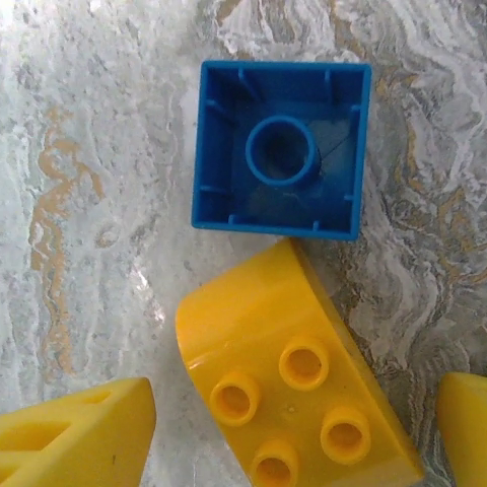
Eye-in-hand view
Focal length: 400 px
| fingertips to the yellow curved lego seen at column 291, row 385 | 0.021 m |
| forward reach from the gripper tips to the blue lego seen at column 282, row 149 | 0.017 m |
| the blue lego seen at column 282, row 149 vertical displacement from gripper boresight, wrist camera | 0.054 m up |
